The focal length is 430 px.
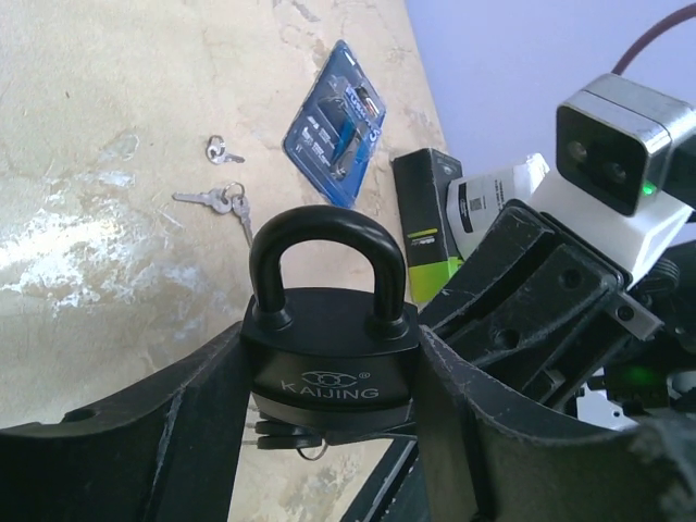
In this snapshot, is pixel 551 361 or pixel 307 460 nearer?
pixel 551 361

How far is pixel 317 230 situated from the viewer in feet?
0.34

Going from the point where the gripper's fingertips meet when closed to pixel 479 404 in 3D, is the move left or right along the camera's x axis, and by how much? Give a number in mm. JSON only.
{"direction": "right", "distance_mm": 32}

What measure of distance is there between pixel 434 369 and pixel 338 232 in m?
0.04

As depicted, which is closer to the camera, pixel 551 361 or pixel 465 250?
pixel 551 361

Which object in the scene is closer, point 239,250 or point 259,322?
point 259,322

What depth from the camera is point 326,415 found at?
0.13 m

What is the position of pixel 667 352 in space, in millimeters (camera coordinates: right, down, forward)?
(173, 49, 232)

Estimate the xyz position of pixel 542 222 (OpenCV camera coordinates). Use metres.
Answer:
(0.080, -0.018, 0.180)

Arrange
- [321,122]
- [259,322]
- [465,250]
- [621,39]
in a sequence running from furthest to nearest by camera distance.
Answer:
[621,39]
[465,250]
[321,122]
[259,322]

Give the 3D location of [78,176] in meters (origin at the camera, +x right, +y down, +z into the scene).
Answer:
(-0.154, -0.049, 0.234)

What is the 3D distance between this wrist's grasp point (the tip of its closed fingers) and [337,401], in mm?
27

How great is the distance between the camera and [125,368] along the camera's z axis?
0.24 metres

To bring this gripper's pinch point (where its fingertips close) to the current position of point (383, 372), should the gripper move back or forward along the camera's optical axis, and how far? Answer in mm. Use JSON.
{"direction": "back", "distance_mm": 26}

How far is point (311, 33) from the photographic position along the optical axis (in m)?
0.44

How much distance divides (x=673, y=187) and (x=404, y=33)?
0.58 m

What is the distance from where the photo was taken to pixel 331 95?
1.435 feet

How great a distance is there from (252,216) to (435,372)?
0.26 meters

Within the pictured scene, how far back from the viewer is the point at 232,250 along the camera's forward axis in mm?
312

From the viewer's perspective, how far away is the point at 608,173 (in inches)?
6.38

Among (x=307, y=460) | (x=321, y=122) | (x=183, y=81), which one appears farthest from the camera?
(x=321, y=122)

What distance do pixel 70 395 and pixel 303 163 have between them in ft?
0.85

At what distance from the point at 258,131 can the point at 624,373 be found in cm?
31.8

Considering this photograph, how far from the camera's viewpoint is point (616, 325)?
0.17m

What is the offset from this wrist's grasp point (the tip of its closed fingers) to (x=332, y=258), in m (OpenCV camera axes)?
(-0.014, -0.030, 0.257)

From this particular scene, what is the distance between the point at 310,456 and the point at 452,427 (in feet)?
0.94

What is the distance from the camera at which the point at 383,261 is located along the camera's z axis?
4.24 inches
